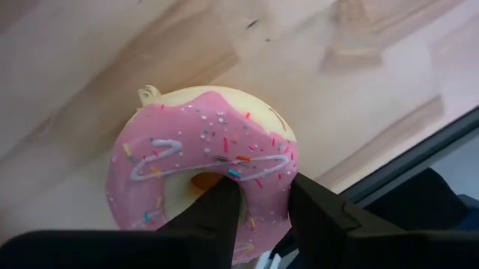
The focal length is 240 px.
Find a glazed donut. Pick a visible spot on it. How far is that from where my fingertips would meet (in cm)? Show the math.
Where the fingertips would meet: at (264, 179), depth ≈ 11.0 cm
Glazed donut: at (203, 128), depth ≈ 7.8 cm
Ahead = object depth − fingertip depth = 7.8 − 11.0 = -3.2 cm
Right of the fingertips ≈ -2.2 cm
Down from the fingertips ≈ -2.2 cm
Distance = √(ahead² + right² + down²) = √((-3.2)² + (-2.2)² + (-2.2)²) = 4.5 cm
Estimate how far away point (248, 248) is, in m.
0.101
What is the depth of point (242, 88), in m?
0.112
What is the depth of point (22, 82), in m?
0.096
